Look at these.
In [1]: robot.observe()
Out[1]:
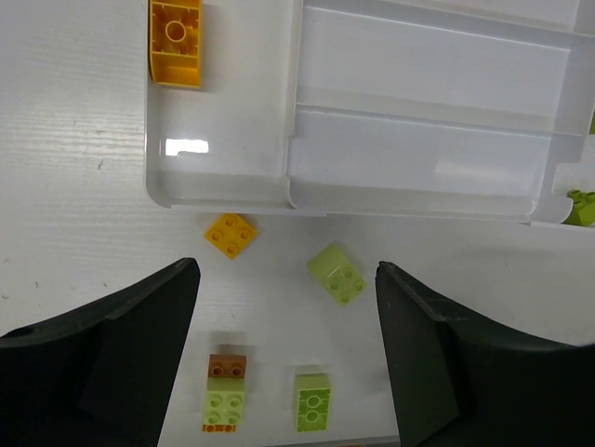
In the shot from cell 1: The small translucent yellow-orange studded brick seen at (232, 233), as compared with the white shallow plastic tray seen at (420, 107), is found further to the left in the image.
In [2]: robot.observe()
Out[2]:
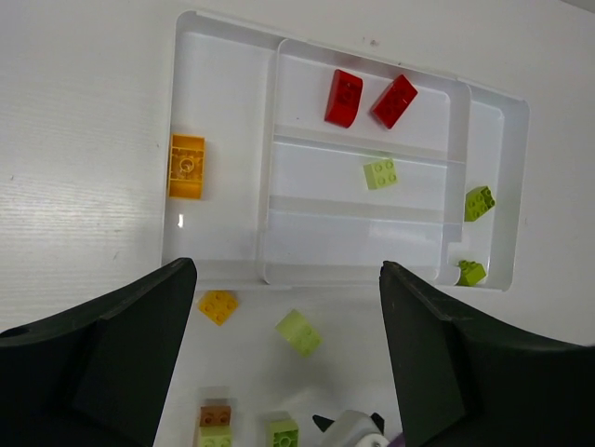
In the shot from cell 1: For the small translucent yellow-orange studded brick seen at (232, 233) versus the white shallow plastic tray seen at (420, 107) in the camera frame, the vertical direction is down.
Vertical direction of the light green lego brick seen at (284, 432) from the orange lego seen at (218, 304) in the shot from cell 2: down
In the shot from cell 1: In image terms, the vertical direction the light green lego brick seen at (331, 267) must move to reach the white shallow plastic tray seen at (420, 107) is up.
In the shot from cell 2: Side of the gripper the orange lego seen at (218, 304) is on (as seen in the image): left
